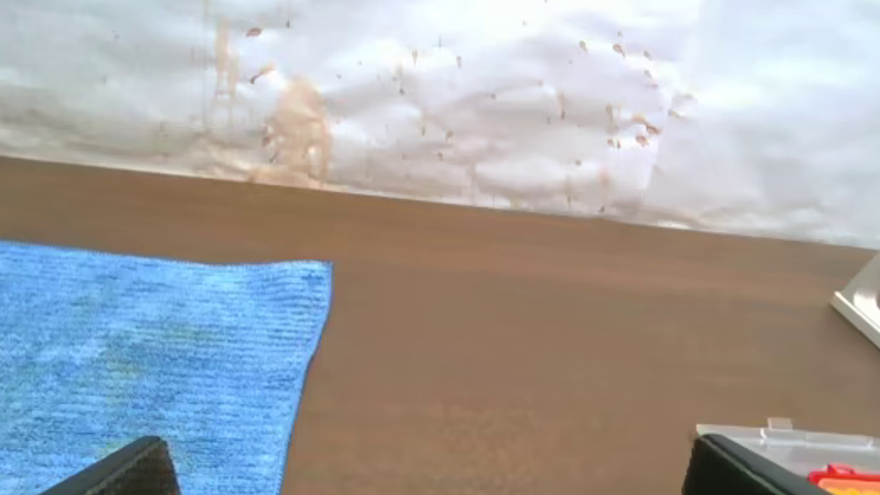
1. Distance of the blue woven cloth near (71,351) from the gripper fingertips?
Around 33.7 cm to the blue woven cloth.
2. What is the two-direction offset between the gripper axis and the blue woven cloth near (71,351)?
Go 23.7 cm left and 12.9 cm down.
